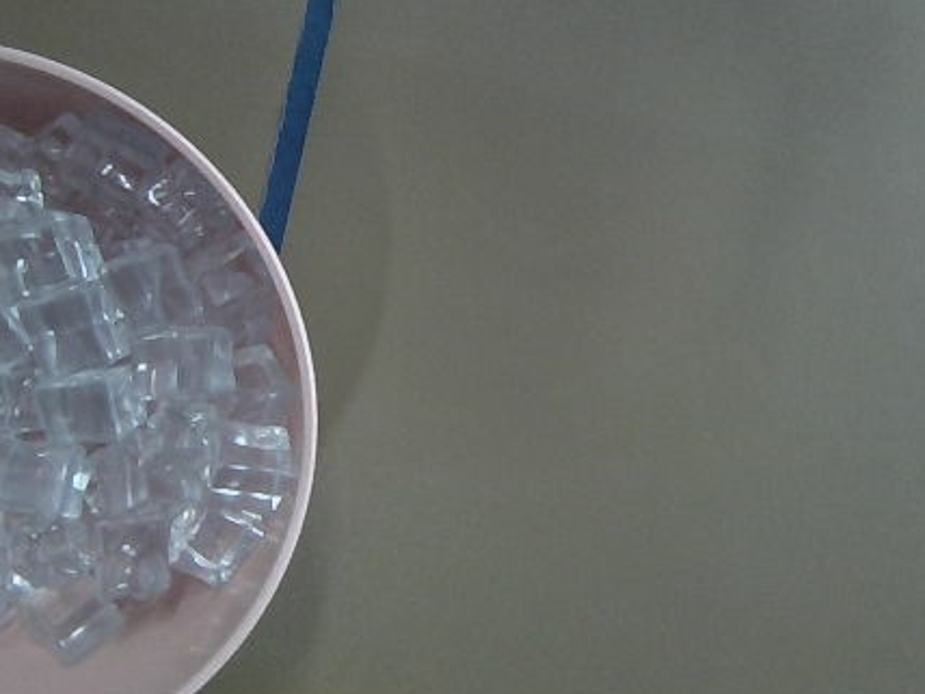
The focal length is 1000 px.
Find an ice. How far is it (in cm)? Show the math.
Pixel: (184, 359)
Edge pixels: (132, 363), (230, 363)
Size in pixels = 230 - 132 = 98 px
Real size: about 2.9 cm
Depth = focal length * real size / size in pixels = 1000 * 2.9 / 98 = 29.6 cm
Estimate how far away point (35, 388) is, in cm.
30.3
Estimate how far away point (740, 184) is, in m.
0.369
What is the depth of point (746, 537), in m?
0.378
